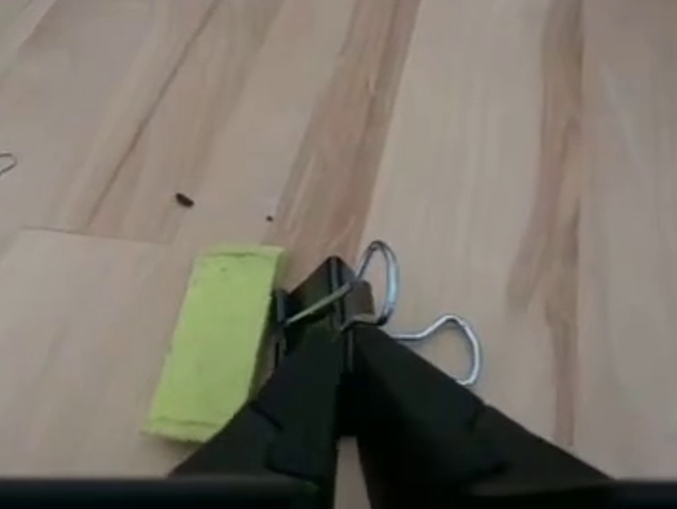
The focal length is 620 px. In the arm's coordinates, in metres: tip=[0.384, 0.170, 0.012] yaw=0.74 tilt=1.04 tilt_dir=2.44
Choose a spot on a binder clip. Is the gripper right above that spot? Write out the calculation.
Binder clip: pixel (326, 297)
Where the gripper would land: (356, 399)
Offset right in the picture ≈ -0.004 m
Offset up in the picture ≈ 0.020 m
Picture right, in the arm's axes = (cos(yaw), sin(yaw)) = (cos(0.74), sin(0.74)) = (0.738, 0.674)
Picture up, in the arm's axes = (-sin(yaw), cos(yaw)) = (-0.674, 0.738)
Move = offset right × picture right + offset up × picture up = -0.004 × (0.738, 0.674) + 0.020 × (-0.674, 0.738) = (-0.016, 0.012) m
New position = tip + move = (0.384, 0.170) + (-0.016, 0.012) = (0.368, 0.182) m
Length of the move = √((-0.016)² + 0.012²) = 0.02000 m
Lined up (within 0.02 m)? 0.02000 ≥ 0.02, so no
